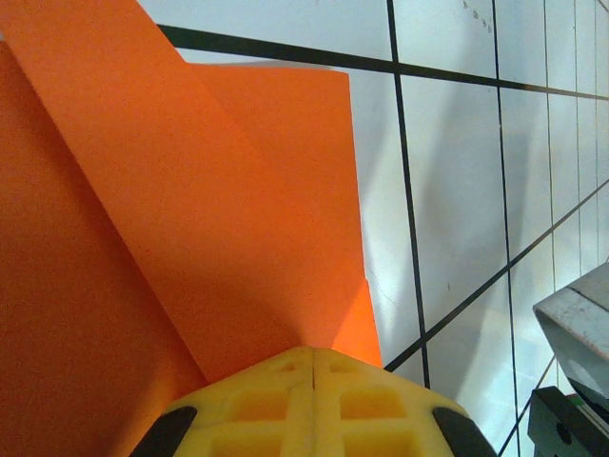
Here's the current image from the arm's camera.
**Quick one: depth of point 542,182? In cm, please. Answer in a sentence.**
Along the camera's viewing axis, point 542,182 is 25.8 cm out.

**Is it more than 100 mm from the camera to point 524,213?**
yep

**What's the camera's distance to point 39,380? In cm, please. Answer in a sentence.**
The distance between the lens and point 39,380 is 5.7 cm.

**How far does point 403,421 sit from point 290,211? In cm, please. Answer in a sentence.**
The distance of point 290,211 from point 403,421 is about 4.8 cm.

